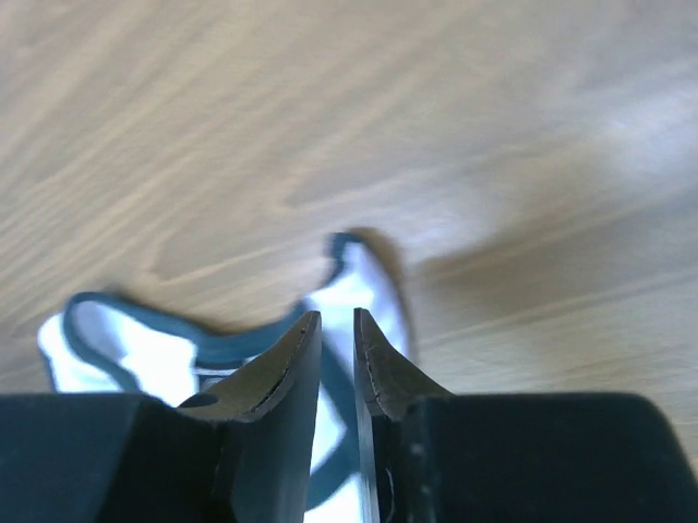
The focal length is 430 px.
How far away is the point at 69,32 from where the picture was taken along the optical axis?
0.849 ft

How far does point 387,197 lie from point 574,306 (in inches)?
3.39

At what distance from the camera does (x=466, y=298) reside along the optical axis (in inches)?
7.12

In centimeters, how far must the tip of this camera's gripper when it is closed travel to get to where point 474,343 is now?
6.8

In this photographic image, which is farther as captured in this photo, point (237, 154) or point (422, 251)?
point (237, 154)

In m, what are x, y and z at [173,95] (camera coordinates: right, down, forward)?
(-0.096, -0.091, 0.231)

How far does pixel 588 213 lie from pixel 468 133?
0.053 meters

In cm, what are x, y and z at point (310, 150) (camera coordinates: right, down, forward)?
(-1.9, -5.3, 20.1)

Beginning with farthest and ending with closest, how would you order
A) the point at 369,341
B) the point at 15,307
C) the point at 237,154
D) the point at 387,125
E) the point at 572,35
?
the point at 15,307 → the point at 237,154 → the point at 387,125 → the point at 572,35 → the point at 369,341

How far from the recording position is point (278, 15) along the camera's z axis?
0.639ft

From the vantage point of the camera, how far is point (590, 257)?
157 millimetres

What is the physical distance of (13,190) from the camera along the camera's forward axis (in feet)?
1.039

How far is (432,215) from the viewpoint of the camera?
7.11 inches

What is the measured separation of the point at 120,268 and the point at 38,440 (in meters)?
0.277

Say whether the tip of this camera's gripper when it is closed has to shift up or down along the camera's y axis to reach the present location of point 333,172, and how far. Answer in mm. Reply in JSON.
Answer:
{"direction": "up", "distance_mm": 61}

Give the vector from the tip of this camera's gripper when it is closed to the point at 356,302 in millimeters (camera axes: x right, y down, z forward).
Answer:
(7, -2, 48)

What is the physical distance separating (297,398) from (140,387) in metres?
0.236

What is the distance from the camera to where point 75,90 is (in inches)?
10.46

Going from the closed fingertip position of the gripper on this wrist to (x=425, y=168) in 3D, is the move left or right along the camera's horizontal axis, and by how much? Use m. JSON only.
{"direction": "right", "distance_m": 0.036}

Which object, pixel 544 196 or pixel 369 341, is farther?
pixel 544 196

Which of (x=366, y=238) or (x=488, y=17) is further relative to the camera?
(x=366, y=238)

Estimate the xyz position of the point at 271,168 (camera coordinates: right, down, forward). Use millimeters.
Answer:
(-39, -47, 212)

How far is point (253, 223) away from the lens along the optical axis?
0.731 feet

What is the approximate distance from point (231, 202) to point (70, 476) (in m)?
0.206

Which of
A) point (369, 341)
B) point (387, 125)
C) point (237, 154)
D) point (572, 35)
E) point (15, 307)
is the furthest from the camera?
point (15, 307)

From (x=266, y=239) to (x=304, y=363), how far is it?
132 millimetres

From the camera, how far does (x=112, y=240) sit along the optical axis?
0.276 m
